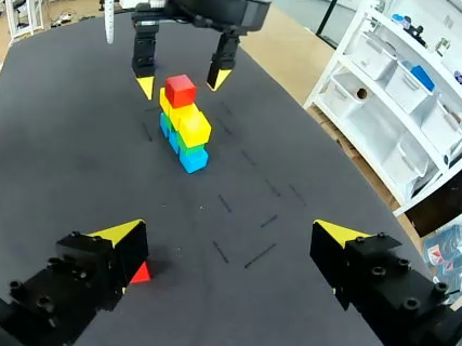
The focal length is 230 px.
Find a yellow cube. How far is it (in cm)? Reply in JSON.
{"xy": [195, 129], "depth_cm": 27.7}
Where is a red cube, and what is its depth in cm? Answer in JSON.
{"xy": [181, 91], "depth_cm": 26.9}
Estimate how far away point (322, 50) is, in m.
2.874
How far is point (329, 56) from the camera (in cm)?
279.4
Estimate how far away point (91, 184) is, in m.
0.275
